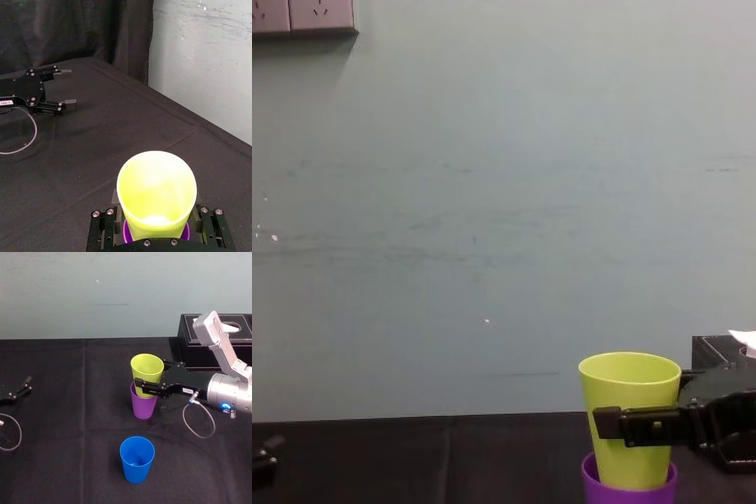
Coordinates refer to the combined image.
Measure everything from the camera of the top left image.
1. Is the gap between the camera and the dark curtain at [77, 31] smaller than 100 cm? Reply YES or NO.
YES
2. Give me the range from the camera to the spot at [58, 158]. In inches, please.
16 in
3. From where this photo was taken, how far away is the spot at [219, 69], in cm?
69 cm
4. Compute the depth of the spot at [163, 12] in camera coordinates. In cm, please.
83 cm
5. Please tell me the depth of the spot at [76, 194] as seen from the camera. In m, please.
0.33 m
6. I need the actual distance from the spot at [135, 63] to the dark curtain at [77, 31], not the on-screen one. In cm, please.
25 cm
